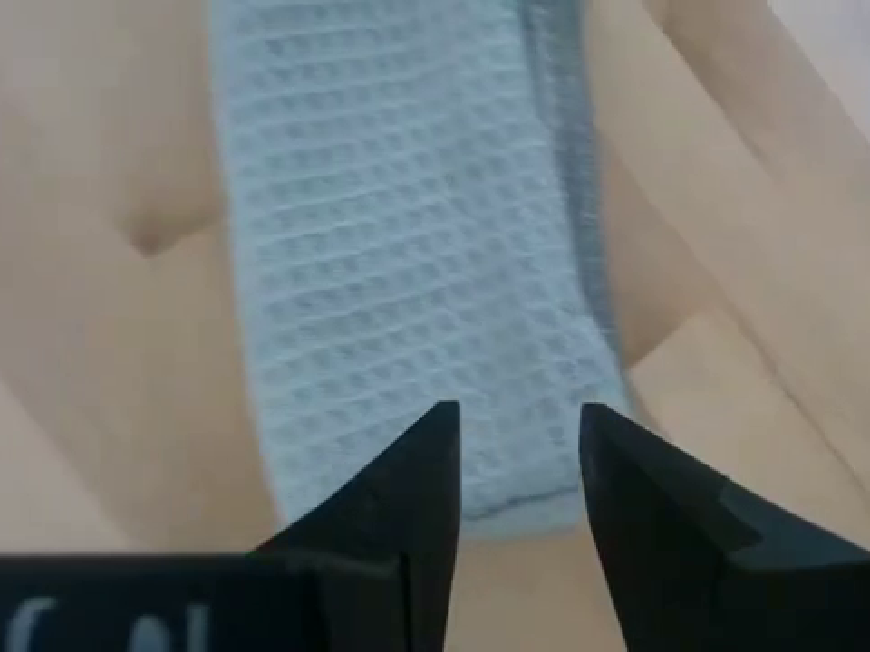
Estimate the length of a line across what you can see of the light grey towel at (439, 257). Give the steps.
Real size ≈ 11.1 cm
Endpoints: (237, 282), (599, 239)
Size in the image = √((599 − 237)² + (282 − 239)²) = 365 px
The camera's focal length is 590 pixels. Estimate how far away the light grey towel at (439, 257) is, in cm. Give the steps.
Depth = focal length × real size / size in the image = 590 × 11.1 / 365 = 17.9 cm
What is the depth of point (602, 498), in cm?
9.3
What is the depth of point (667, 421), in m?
0.193
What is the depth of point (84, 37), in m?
0.170
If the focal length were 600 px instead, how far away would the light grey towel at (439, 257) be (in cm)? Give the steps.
Depth = focal length × real size / size in the image = 600 × 11.1 / 365 = 18.2 cm
